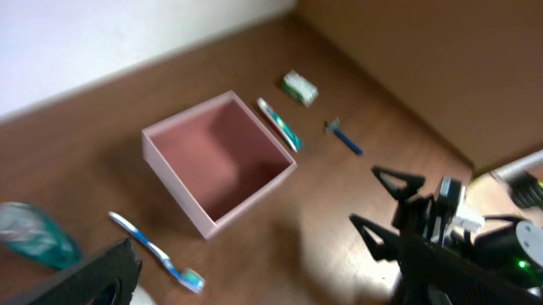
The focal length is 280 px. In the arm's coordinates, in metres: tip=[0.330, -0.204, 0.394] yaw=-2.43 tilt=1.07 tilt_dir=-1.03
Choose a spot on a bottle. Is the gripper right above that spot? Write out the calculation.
Bottle: at (32, 236)
Spot straight below the gripper: below the image
Error right in the image ≈ -0.182 m
Error up in the image ≈ 0.058 m
Image right, in the arm's axes = (cos(yaw), sin(yaw)) = (cos(-2.43), sin(-2.43)) = (-0.757, -0.653)
Image up, in the arm's axes = (-sin(yaw), cos(yaw)) = (0.653, -0.757)
Move = error right * image right + error up * image up = -0.182 * (-0.757, -0.653) + 0.058 * (0.653, -0.757) = (0.176, 0.075) m
Goal = tip + move = (0.330, -0.204) + (0.176, 0.075) = (0.506, -0.129) m
Length of the move = sqrt(0.176^2 + 0.075^2) = 0.191 m
Lined up (within 0.02 m)? 0.191 >= 0.02, so no
